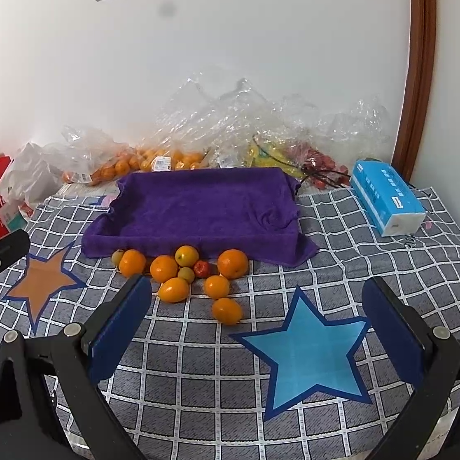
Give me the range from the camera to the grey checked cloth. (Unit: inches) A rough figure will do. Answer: 8 inches
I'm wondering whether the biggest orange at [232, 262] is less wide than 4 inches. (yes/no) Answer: yes
